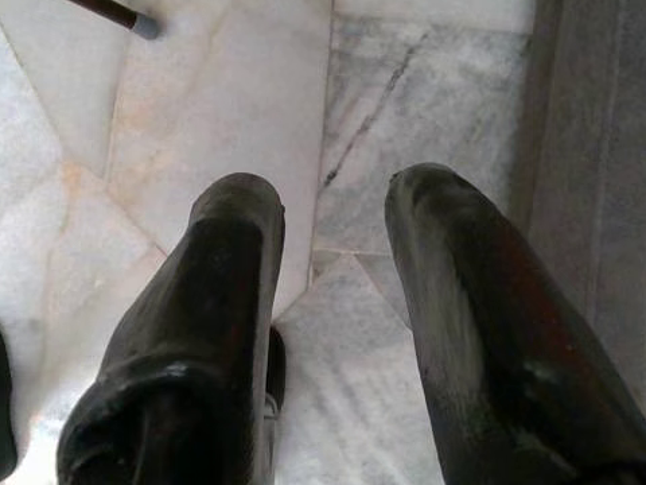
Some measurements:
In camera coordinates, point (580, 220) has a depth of 0.371 m.
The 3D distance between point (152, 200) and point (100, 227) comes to 0.071 m.
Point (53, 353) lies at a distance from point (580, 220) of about 0.592 m.
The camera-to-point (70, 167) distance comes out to 0.658 m.
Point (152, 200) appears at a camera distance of 0.662 m.
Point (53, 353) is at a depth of 0.652 m.
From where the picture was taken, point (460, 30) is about 0.698 m away.
